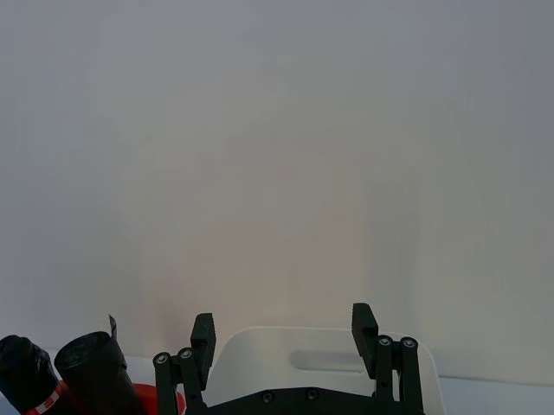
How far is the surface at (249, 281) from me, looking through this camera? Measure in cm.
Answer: 39.0 cm from the camera.
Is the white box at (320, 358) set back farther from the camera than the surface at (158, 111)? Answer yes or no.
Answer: yes
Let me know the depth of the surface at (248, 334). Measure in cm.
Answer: About 35.8 cm from the camera.
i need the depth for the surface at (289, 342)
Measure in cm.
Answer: I'd estimate 35.7 cm.
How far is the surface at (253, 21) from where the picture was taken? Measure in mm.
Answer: Close to 258 mm.
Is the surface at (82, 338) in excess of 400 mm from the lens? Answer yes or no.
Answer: no
